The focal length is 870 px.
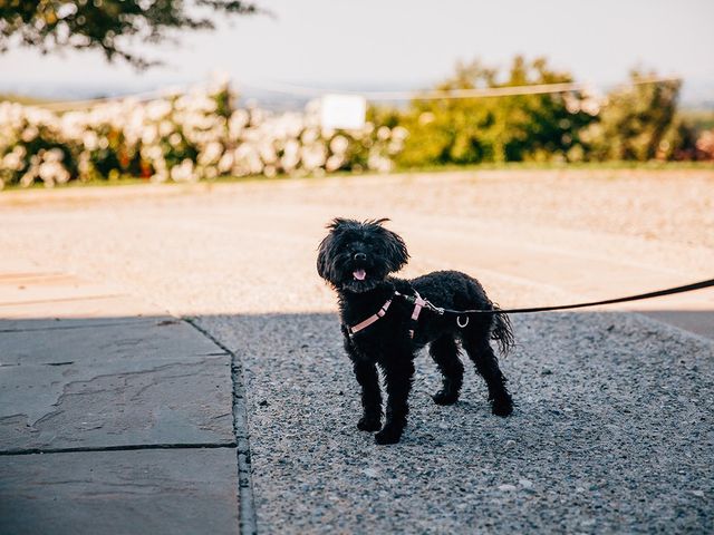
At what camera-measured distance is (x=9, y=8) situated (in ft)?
40.7

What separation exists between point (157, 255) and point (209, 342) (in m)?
3.55

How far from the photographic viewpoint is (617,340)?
6.18 m

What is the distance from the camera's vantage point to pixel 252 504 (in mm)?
3623

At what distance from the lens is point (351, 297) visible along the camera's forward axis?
14.2 feet

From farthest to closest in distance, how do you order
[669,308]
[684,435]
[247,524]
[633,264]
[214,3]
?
[214,3] > [633,264] > [669,308] > [684,435] > [247,524]

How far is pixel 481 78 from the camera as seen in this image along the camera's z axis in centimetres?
2345

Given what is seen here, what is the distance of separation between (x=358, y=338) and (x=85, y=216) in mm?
8941

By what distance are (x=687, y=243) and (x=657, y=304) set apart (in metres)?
2.56

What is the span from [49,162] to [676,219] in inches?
417

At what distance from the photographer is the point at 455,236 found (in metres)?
10.1

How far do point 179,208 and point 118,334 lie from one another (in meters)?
6.95

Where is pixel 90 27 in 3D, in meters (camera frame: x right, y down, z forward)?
(-4.03, -3.64, 13.25)

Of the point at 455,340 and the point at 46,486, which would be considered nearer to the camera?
the point at 46,486

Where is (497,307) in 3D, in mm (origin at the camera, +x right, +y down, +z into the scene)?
(803, 227, 5016)

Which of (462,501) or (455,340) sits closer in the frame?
(462,501)

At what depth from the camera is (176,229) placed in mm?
11062

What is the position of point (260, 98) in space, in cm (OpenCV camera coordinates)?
(-189, -330, 1708)

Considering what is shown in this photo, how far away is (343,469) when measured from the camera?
158 inches

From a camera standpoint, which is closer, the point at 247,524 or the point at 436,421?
the point at 247,524

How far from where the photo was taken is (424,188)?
14156mm

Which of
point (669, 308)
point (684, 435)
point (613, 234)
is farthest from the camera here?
point (613, 234)

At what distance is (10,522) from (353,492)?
1.37 m
